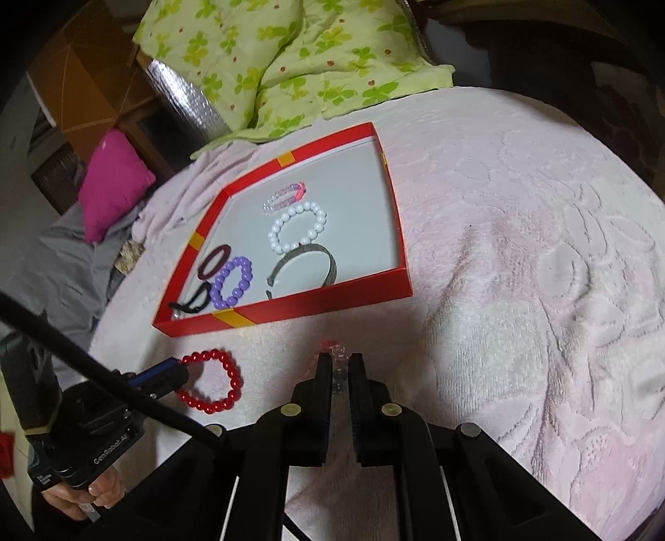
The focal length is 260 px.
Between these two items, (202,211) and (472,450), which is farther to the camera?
(202,211)

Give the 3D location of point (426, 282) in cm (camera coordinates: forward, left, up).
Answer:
(16.5, -6.0, 0.7)

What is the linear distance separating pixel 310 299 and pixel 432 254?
0.09 m

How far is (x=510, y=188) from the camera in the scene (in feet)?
0.58

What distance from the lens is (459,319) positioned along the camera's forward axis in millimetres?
136

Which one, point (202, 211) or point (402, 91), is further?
point (202, 211)

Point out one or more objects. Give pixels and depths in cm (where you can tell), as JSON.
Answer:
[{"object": "pink blanket", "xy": [519, 271], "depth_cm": 13.8}, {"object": "clear pink bracelet", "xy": [338, 354]}]

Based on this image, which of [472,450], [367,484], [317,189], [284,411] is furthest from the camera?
[317,189]

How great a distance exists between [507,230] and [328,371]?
165 mm

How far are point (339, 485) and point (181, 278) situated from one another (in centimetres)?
28.6

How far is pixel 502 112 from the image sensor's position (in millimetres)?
258

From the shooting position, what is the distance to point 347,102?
0.50m

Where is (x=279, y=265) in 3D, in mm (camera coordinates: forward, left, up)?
(224, 52, 25)

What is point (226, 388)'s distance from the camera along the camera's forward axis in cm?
17.9

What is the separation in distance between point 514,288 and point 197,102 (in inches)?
45.92

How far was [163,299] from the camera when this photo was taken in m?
0.25

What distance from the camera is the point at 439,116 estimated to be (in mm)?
304

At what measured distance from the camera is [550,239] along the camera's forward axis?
0.14m
